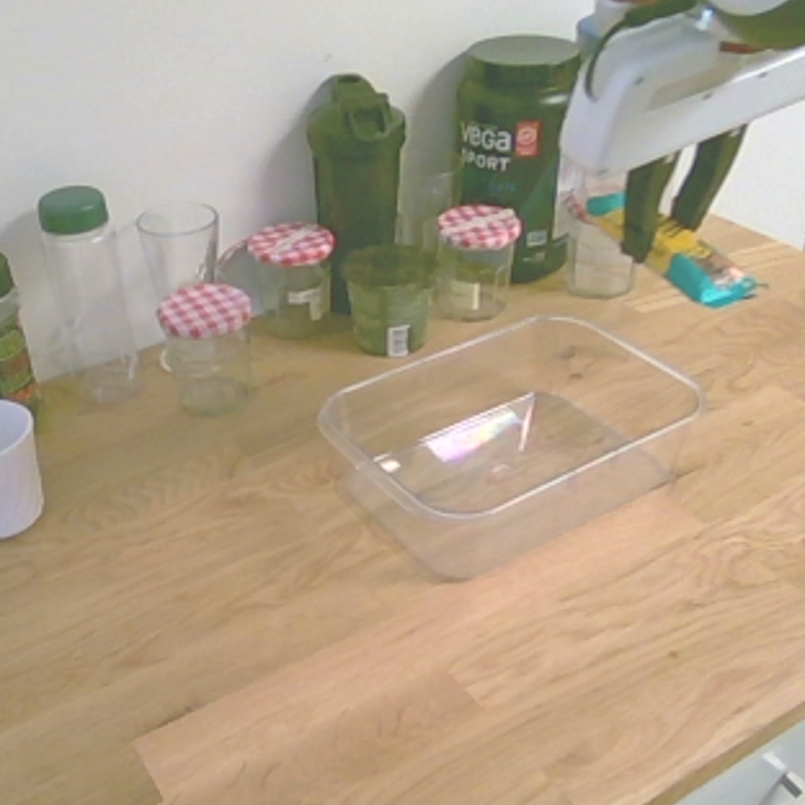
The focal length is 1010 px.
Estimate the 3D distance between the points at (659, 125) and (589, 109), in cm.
5.0
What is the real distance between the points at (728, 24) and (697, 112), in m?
0.167
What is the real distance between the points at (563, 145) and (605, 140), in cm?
2.9
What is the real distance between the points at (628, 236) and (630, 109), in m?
0.138
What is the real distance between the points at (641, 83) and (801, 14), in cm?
14.7
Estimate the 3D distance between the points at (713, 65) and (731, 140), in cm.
8.1
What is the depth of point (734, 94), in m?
0.597
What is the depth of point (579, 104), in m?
0.569
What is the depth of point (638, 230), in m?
0.671
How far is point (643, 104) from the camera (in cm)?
56.8
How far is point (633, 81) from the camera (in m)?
0.546
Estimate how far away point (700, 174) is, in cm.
65.9
